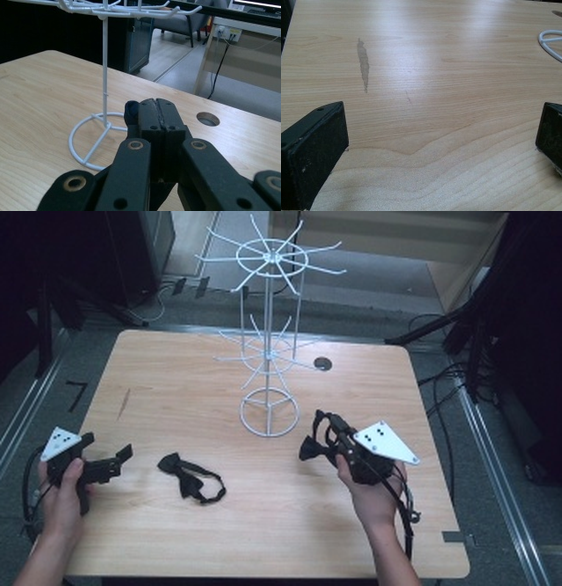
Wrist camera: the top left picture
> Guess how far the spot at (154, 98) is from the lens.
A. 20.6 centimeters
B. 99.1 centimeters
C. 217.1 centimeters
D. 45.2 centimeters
D
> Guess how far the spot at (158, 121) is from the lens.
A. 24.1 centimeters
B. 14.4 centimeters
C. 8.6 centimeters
C
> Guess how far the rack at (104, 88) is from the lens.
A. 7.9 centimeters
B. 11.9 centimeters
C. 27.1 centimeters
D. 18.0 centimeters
C
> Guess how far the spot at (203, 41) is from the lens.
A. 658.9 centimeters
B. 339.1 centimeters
B
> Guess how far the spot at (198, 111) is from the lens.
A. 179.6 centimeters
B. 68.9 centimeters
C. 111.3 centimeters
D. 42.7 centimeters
D
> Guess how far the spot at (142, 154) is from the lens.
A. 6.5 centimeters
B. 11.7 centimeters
A
